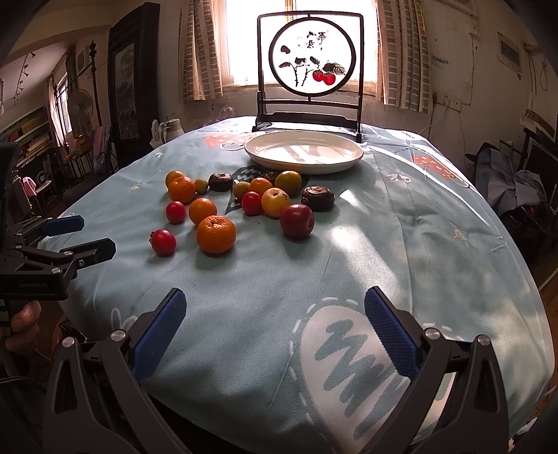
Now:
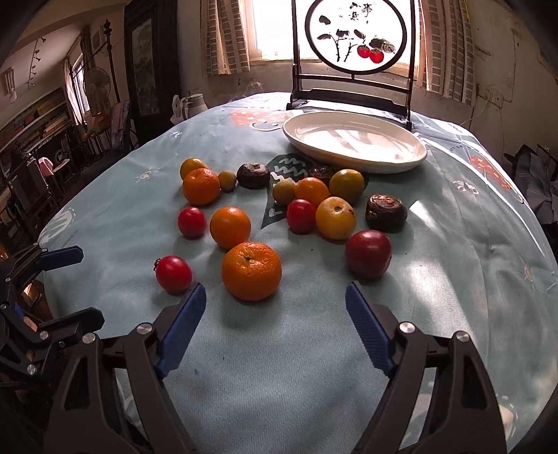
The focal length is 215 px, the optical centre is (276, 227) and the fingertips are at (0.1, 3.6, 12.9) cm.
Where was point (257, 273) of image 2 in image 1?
[218, 231]
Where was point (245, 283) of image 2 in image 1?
[211, 238]
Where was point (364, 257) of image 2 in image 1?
[291, 221]
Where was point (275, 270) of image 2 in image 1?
[230, 231]
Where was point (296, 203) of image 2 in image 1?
[248, 194]
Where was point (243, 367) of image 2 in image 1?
[208, 290]
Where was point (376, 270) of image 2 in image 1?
[300, 230]
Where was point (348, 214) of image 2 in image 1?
[282, 197]
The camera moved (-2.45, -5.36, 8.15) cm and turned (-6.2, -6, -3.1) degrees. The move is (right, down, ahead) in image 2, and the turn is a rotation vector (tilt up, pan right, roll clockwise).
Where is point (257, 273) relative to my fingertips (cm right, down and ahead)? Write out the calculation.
Match in image 1: (218, 231)
Lens distortion: small
With the camera's turn undone = (218, 231) rotated by (6.2, 6, 3.1) degrees = (242, 205)
Disparity in y = 205 − 273 = -68 px
Pixels from centre = 205 − 227 = -22 px
Depth = (focal length × move down − pixels from centre × move ahead) ÷ disparity = (215 × (-5.36) − (-22) × 8.15) ÷ (-68) = (-1152.4 − (-179.3)) ÷ (-68) = -973.1 ÷ (-68) = 14.3 cm
Right of the camera = (x − centre x) × depth ÷ focal length = (257 − 276) × 14.3 ÷ 215 = -1.3 cm
Down from the camera = (y − centre y) × depth ÷ focal length = (273 − 227) × 14.3 ÷ 215 = 3.1 cm
From the fingertips = (right, down, depth) − fingertips = (-1.3, 3.1, 14.3) − (0.1, 3.6, 12.9) = (-1.4, -0.5, 1.4) cm
Between the fingers? maybe
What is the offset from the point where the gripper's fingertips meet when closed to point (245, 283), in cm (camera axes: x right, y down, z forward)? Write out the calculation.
Match in image 1: (211, 238)
Lens distortion: small
With the camera's turn undone = (211, 238) rotated by (6.2, 6, 3.1) degrees = (235, 212)
Disparity in y = 212 − 283 = -71 px
Pixels from centre = 212 − 227 = -15 px
Depth = (focal length × move down − pixels from centre × move ahead) ÷ disparity = (215 × (-5.36) − (-15) × 8.15) ÷ (-71) = (-1152.4 − (-122.25)) ÷ (-71) = -1030.15 ÷ (-71) = 14.5 cm
Right of the camera ≈ -2.2 cm
Down from the camera ≈ 3.9 cm
From the fingertips = (right, down, depth) − fingertips = (-2.2, 3.9, 14.5) − (0.1, 3.6, 12.9) = (-2.3, 0.3, 1.6) cm
Between the fingers? maybe
